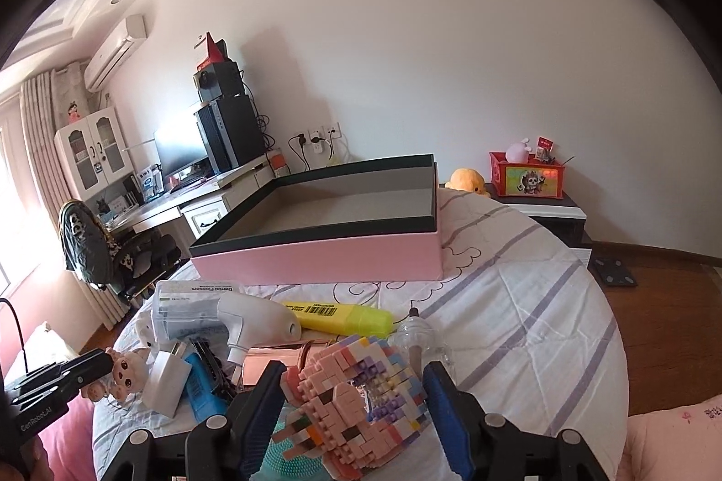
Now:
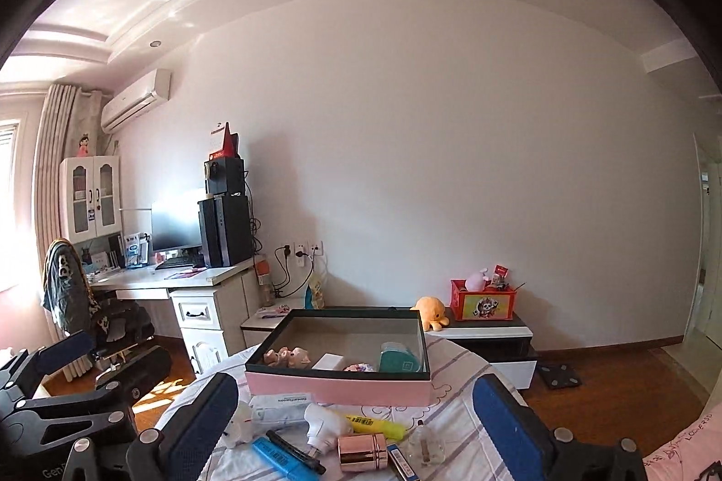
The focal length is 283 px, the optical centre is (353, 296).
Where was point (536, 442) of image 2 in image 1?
on the gripper
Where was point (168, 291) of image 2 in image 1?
[179, 208]
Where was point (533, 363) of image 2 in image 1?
[588, 252]
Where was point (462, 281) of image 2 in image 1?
[502, 153]
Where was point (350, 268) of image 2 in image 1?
[374, 146]
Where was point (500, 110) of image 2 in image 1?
out of view
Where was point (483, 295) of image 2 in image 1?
[527, 168]
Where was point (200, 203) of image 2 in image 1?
[196, 114]
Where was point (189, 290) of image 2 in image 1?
[199, 200]
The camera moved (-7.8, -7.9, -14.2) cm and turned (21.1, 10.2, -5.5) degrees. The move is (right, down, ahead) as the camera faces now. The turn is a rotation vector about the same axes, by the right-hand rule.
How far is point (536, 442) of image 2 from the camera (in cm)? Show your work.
Same point in image 1: it moves with the camera, so can't triangulate
Estimated depth ≈ 6.3 cm
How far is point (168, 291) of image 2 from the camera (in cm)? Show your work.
Same point in image 1: (179, 208)
Lens distortion: too large to triangulate
Estimated depth ≈ 118.1 cm
